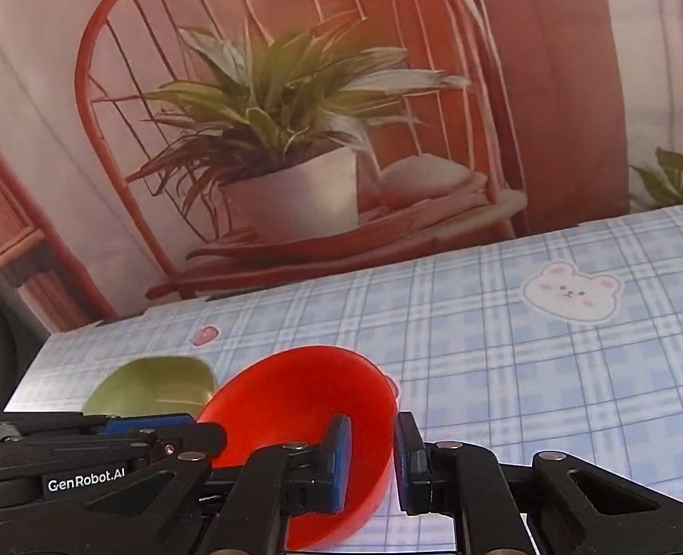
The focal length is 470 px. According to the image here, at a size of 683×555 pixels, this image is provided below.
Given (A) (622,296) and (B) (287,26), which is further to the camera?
(B) (287,26)

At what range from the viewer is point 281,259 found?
515 mm

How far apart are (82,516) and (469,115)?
1.356 feet

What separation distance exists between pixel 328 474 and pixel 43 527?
5.7 centimetres

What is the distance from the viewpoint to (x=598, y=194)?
0.422m

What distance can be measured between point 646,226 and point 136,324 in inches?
18.93

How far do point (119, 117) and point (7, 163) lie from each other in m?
0.194

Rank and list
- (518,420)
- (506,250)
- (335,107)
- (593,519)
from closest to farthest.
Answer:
1. (593,519)
2. (518,420)
3. (506,250)
4. (335,107)

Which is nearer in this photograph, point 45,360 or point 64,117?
point 64,117

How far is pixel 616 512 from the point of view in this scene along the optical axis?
0.064 m

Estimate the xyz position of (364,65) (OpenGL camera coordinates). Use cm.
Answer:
(1.8, 18.1, -37.4)

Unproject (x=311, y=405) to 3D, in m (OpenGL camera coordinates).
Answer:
(-0.017, -0.069, -0.250)

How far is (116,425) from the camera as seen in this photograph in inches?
8.39

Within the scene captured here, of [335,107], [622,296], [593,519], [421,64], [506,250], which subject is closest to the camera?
[593,519]

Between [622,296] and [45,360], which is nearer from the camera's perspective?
[622,296]

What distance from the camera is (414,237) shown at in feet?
1.564

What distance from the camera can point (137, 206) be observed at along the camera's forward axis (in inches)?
19.67

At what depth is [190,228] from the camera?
512mm

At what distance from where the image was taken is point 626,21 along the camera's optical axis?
0.305 m

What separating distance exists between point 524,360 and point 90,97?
1.508 ft

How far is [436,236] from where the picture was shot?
0.475 m

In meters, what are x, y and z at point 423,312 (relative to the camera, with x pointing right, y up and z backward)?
(0.055, -0.023, -0.315)

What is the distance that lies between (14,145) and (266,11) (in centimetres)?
34.9
